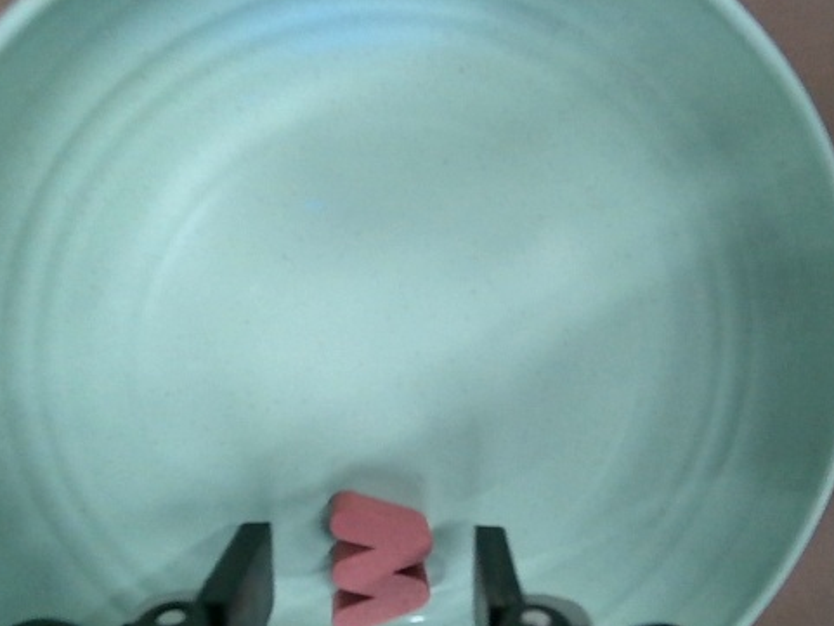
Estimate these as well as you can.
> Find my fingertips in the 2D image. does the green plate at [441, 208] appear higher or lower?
higher
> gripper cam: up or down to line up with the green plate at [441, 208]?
up
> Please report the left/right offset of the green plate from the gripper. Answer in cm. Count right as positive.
1.5
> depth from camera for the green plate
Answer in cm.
14.6
